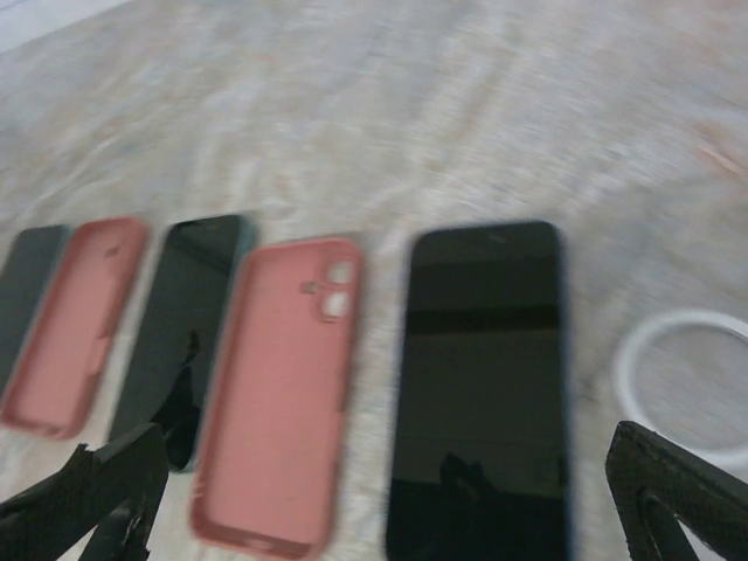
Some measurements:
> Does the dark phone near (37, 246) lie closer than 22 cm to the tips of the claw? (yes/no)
No
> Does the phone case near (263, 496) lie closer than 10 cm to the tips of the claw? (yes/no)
No
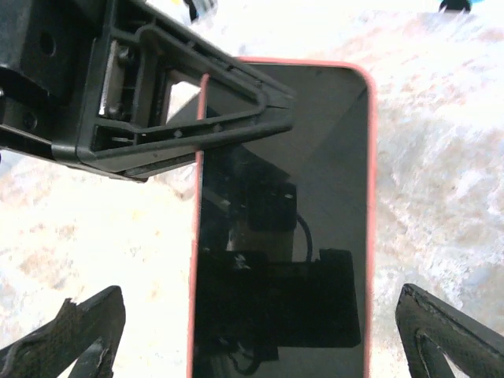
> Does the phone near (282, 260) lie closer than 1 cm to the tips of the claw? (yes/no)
No
